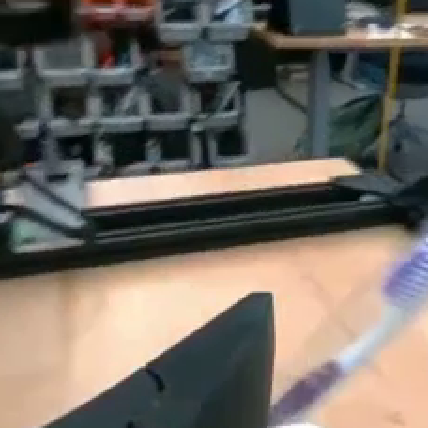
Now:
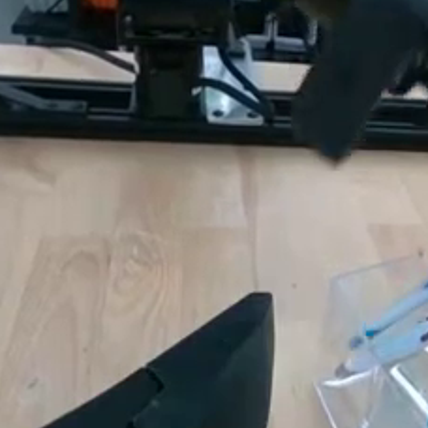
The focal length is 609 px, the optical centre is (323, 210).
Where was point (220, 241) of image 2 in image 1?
[22, 387]
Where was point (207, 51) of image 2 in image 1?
[8, 177]
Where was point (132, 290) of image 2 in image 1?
out of view
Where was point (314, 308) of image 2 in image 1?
out of view
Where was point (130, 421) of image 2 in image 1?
on the gripper
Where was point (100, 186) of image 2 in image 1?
out of view
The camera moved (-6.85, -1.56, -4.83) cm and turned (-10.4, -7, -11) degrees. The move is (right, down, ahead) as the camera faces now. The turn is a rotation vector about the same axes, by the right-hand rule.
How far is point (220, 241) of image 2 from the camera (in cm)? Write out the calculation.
Same point in image 1: (22, 387)
Lens distortion: small
Without the rotation = (22, 387) rotated by (10.4, 7, 11) degrees = (100, 218)
Disparity in x = 100 - 220 = -120 px
Pixels from centre = 100 - 323 = -223 px
Depth = (focal length * move right - pixels from centre * move ahead) / disparity = (609 * (-6.85) - (-223) * (-4.83)) / (-120) = (-4171.65 - 1077.09) / (-120) = -5248.74 / (-120) = 43.7 cm
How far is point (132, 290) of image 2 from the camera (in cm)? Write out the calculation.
Same point in image 1: out of view, so can't triangulate
Depth: about 37.9 cm
